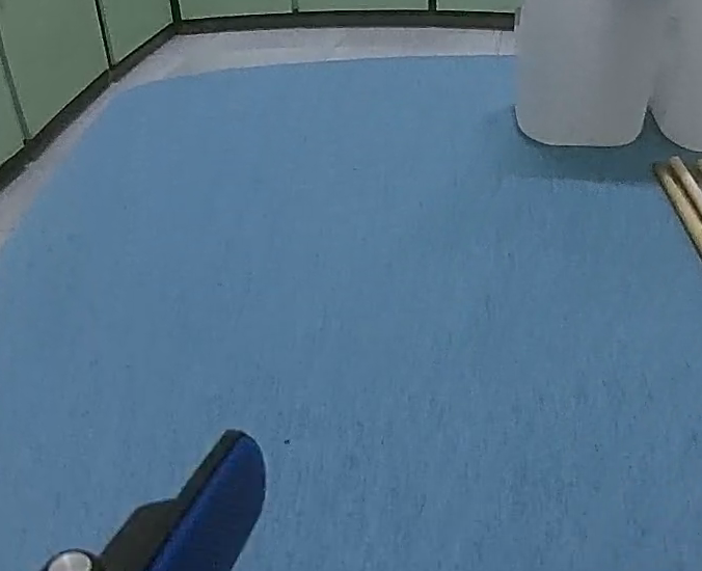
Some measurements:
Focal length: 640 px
- How much farther off is the spot at (50, 75) than the spot at (535, 29)?
- 1290 mm
- How much farther off is the spot at (621, 14) than the spot at (429, 398)?
- 52 mm
- How much farther off is the spot at (223, 229) than the spot at (672, 240)?
- 39 mm
- How far would I have to move to get from the spot at (535, 29) to the spot at (50, 75) in a straight line?
- 1651 mm
- i need the depth for the spot at (280, 516)
- 168 mm
- Calculate the distance from the spot at (429, 398) to the spot at (672, 240).
- 125 mm
